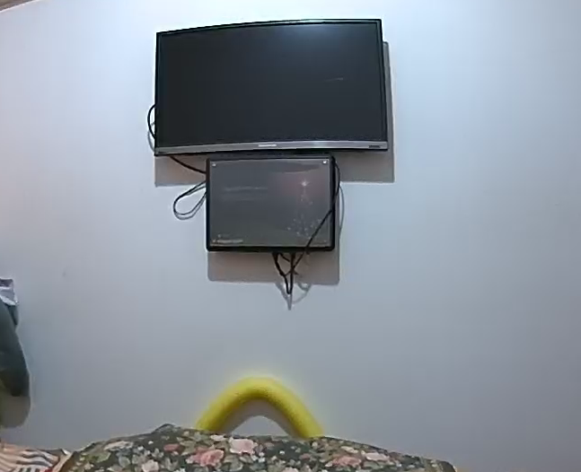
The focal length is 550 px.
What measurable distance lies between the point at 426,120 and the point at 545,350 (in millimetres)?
833

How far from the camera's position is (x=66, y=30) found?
190.0 cm

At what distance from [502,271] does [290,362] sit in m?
0.752

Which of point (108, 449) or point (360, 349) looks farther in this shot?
point (360, 349)

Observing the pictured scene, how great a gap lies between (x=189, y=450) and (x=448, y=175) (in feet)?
3.896

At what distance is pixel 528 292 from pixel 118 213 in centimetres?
138.1

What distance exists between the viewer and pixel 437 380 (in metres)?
1.706

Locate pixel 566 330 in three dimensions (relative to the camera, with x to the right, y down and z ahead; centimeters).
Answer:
(91.9, 26.4, 166.8)

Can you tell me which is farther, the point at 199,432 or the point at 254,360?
the point at 254,360

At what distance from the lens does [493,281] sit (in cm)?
170.0

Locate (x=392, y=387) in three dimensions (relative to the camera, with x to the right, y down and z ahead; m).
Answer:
(0.335, 0.475, 1.720)

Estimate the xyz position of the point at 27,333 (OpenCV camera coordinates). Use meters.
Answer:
(-0.966, 0.326, 1.861)

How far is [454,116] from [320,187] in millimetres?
514

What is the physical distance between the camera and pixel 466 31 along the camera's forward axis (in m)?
1.741

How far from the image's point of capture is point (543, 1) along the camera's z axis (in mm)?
1717

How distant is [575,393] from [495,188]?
0.728m

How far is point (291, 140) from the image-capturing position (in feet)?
5.602

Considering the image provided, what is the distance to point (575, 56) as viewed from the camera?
5.577ft

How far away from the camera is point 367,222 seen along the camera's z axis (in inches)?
68.89

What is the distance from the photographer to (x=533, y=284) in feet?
5.534

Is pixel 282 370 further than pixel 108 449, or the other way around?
pixel 282 370
